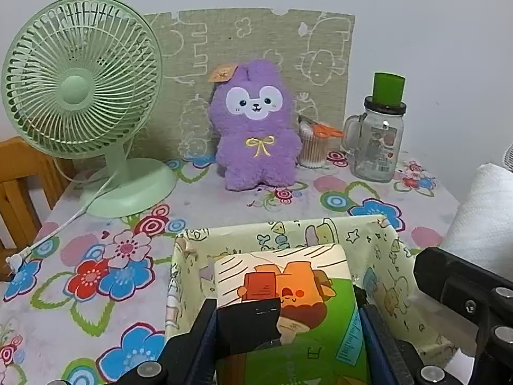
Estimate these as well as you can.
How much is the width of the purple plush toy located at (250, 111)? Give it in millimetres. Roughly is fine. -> 117
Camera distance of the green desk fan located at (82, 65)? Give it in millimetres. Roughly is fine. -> 279
